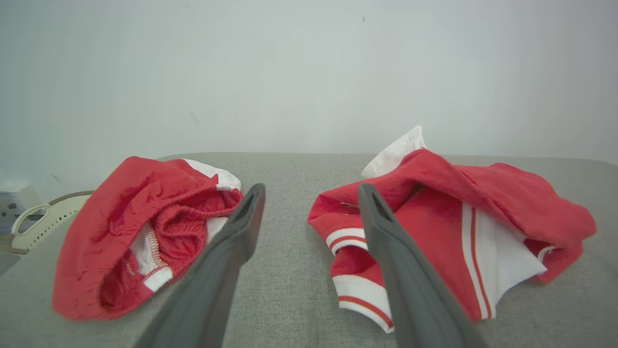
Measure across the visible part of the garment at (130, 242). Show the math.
Actual size ≈ 21.8 cm
Endpoints: (67, 318), (198, 162)
Size in the image = √((198 − 67)² + (318 − 162)²) = 204 px
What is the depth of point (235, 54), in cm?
49.2
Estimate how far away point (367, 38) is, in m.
0.48
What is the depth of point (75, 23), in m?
0.45
